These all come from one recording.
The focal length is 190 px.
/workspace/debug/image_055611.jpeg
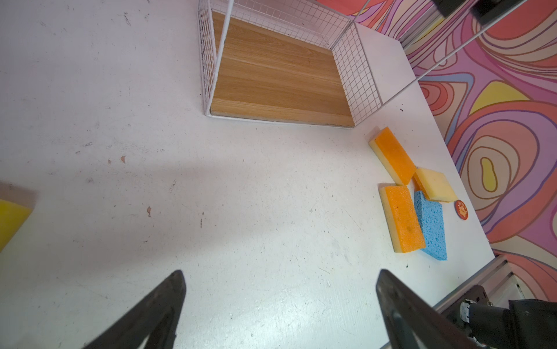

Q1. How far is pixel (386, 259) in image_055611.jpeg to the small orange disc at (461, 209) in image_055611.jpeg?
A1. The small orange disc at (461, 209) in image_055611.jpeg lies at a distance from pixel (386, 259) in image_055611.jpeg of about 0.337 m.

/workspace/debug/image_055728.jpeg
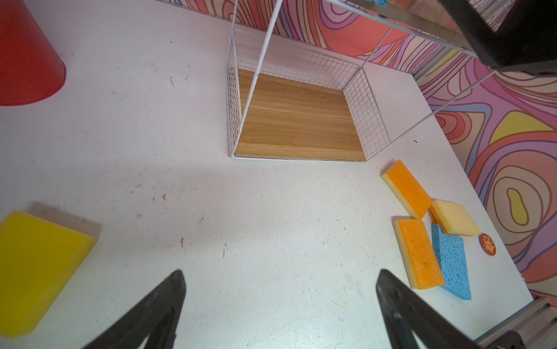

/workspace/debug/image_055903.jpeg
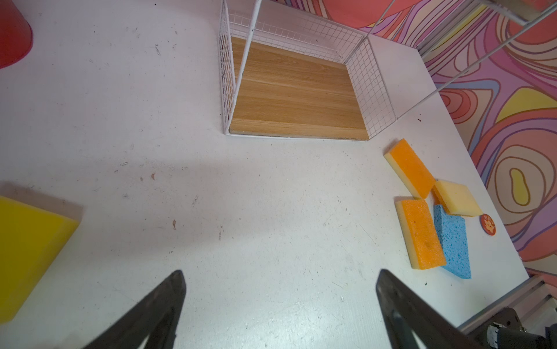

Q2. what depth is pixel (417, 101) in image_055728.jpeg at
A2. The estimated depth of pixel (417, 101) in image_055728.jpeg from the camera is 0.670 m.

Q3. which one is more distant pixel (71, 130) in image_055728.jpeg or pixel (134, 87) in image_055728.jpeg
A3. Seen from the camera, of pixel (71, 130) in image_055728.jpeg and pixel (134, 87) in image_055728.jpeg the further one is pixel (134, 87) in image_055728.jpeg.

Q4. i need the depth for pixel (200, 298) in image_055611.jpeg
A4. The z-distance from the camera to pixel (200, 298) in image_055611.jpeg is 0.214 m.

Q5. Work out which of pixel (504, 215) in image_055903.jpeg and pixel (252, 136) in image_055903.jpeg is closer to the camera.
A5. Between pixel (504, 215) in image_055903.jpeg and pixel (252, 136) in image_055903.jpeg, the one more in the foreground is pixel (252, 136) in image_055903.jpeg.

